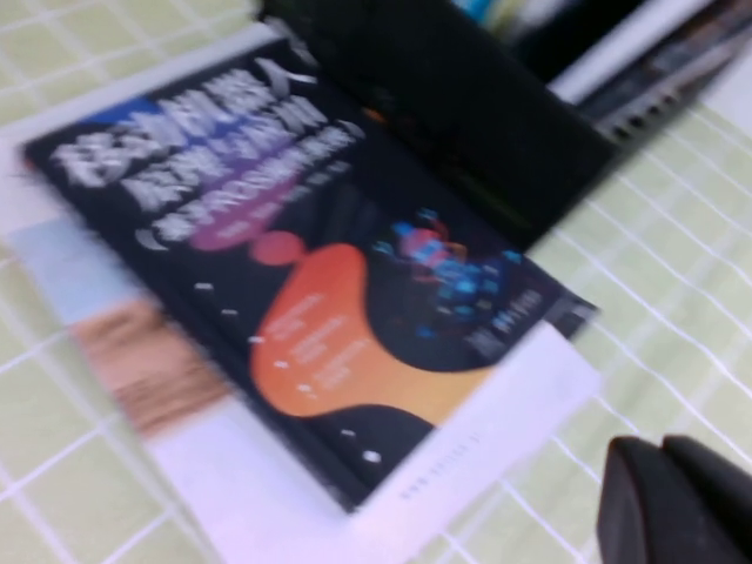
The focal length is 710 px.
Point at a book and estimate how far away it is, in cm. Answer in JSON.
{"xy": [364, 314], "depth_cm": 34.1}
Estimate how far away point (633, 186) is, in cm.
48.3
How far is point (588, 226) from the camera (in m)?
0.45
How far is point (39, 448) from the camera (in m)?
0.30
